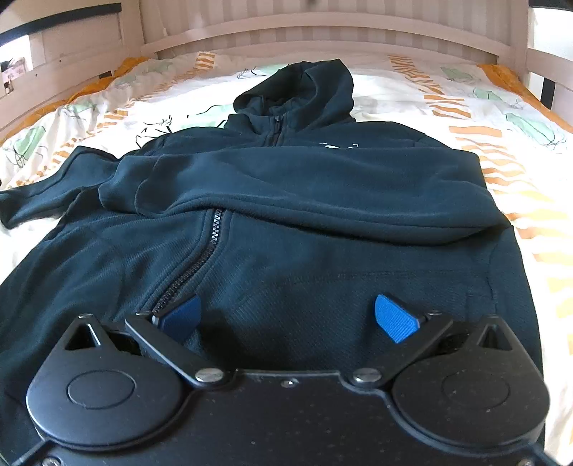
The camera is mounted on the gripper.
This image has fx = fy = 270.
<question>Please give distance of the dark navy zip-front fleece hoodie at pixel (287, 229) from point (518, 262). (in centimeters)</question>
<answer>16.8 centimeters</answer>
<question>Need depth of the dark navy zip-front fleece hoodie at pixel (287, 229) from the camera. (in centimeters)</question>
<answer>18.1 centimeters</answer>
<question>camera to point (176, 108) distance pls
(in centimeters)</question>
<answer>53.4 centimeters</answer>
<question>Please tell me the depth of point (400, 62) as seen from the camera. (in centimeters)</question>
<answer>77.2 centimeters</answer>
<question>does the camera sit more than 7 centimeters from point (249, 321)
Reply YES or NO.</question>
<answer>YES</answer>
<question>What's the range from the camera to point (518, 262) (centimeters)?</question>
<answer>13.3 centimeters</answer>
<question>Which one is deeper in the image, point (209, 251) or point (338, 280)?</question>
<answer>point (209, 251)</answer>
